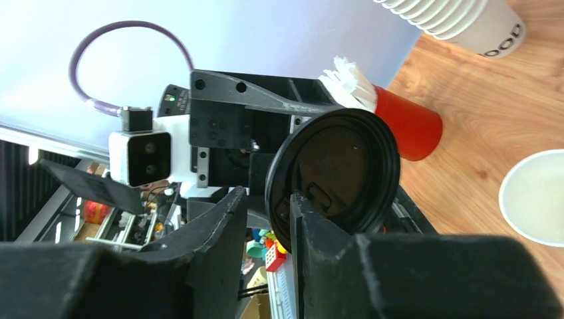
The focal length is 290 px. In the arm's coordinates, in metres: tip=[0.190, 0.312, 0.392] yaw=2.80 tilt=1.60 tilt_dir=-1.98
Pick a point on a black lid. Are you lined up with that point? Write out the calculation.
Black lid: pixel (335, 163)
Where the gripper would land if it went straight down: (374, 224)
Error right in the image ~ 0.015 m, after correcting for the viewing angle (in raw pixels, the point is left of the landing spot)
Error up in the image ~ 0.022 m
Image right, in the arm's axes = (cos(yaw), sin(yaw)) = (cos(2.80), sin(2.80)) = (-0.942, 0.335)
Image up, in the arm's axes = (-sin(yaw), cos(yaw)) = (-0.335, -0.942)
Move = error right * image right + error up * image up = 0.015 * (-0.942, 0.335) + 0.022 * (-0.335, -0.942) = (-0.021, -0.016) m
New position = tip + move = (0.190, 0.312) + (-0.021, -0.016) = (0.169, 0.296) m
Distance to move = sqrt((-0.021)**2 + (-0.016)**2) = 0.026 m
Lined up (within 0.02 m)? 0.026 >= 0.02, so no
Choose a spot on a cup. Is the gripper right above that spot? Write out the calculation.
Cup: pixel (531, 189)
Where the gripper would land if it went straight down: (374, 224)
Error right in the image ~ 0.021 m
Error up in the image ~ 0.083 m
Image right, in the arm's axes = (cos(yaw), sin(yaw)) = (cos(2.80), sin(2.80)) = (-0.942, 0.335)
Image up, in the arm's axes = (-sin(yaw), cos(yaw)) = (-0.335, -0.942)
Move = error right * image right + error up * image up = 0.021 * (-0.942, 0.335) + 0.083 * (-0.335, -0.942) = (-0.048, -0.071) m
New position = tip + move = (0.190, 0.312) + (-0.048, -0.071) = (0.142, 0.241) m
Distance to move = sqrt((-0.048)**2 + (-0.071)**2) = 0.086 m
Lined up (within 0.02 m)? 0.086 >= 0.02, so no
